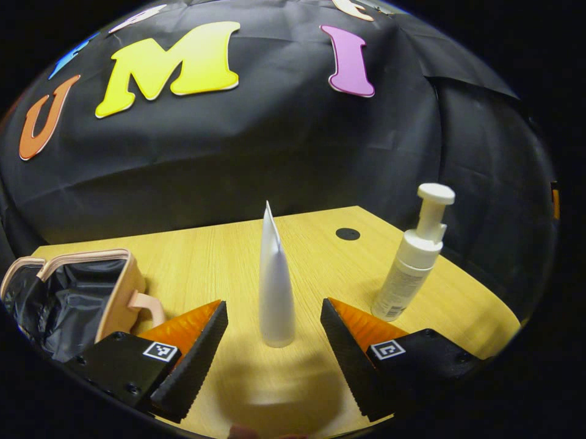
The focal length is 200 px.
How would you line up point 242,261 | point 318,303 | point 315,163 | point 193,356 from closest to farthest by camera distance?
1. point 193,356
2. point 318,303
3. point 242,261
4. point 315,163

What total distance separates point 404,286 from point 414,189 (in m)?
0.59

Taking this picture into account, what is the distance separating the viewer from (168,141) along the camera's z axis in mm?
294

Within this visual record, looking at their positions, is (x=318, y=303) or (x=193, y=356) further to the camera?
(x=318, y=303)

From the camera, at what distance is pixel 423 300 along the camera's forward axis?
0.22 m

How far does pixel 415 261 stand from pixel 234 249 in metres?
0.30

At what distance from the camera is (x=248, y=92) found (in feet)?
1.00

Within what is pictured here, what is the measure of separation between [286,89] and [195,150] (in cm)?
23.9

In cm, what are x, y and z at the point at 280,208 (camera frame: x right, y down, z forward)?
(-2.9, -2.9, 45.8)

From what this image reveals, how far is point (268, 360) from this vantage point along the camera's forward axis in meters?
0.15

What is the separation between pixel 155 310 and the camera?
0.461ft

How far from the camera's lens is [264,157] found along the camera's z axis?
0.38 meters

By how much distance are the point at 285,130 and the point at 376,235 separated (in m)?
0.32

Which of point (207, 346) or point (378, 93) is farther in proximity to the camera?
point (378, 93)

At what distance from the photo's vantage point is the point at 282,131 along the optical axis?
0.37 meters

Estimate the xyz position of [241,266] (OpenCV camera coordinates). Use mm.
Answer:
(-84, 87, 300)

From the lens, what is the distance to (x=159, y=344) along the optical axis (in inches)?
2.18

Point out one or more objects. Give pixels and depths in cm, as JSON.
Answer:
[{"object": "wood table", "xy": [316, 243], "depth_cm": 36.7}]
